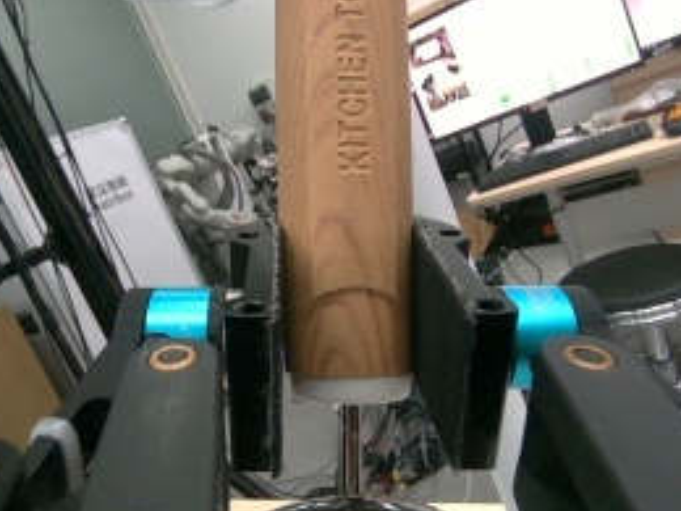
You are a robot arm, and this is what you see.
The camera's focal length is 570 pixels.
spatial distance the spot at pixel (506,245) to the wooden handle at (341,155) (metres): 2.55
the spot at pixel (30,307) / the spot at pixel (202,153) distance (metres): 1.13
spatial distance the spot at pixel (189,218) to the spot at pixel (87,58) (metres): 1.16
